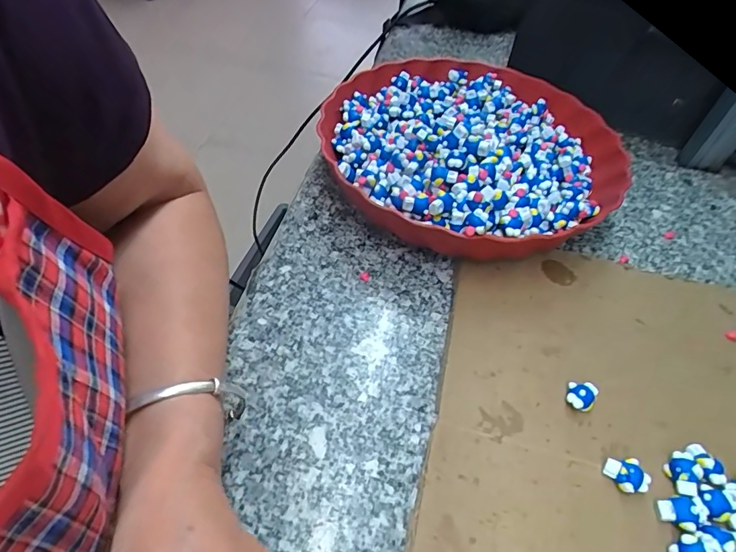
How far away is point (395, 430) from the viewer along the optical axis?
0.267 metres

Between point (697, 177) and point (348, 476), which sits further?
point (697, 177)

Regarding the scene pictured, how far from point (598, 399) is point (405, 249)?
0.539 feet

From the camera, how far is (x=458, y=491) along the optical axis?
247 millimetres

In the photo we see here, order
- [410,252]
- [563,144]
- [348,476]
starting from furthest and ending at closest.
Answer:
1. [563,144]
2. [410,252]
3. [348,476]

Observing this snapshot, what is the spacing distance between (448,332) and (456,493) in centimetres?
10.2

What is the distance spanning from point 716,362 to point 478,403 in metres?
0.172

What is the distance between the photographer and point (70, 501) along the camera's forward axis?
126mm

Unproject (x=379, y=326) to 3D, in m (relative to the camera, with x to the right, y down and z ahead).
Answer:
(0.007, 0.034, 0.312)

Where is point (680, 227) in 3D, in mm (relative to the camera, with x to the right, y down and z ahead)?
(273, -42, 404)

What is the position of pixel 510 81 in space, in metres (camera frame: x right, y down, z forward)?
(0.140, -0.190, 0.454)

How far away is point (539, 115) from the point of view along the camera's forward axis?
0.426 metres

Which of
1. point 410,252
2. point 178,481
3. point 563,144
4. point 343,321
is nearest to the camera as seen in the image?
point 178,481

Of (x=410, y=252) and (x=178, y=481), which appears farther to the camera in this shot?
(x=410, y=252)

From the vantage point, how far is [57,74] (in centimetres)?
17.6

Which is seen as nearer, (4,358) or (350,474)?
(4,358)

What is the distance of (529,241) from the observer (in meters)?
0.309

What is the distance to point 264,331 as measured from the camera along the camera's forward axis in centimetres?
30.1

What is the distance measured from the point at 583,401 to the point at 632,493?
51 millimetres

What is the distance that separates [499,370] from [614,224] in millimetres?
196

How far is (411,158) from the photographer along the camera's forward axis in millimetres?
347

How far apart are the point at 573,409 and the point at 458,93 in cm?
31.0

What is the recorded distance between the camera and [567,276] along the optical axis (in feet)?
1.148
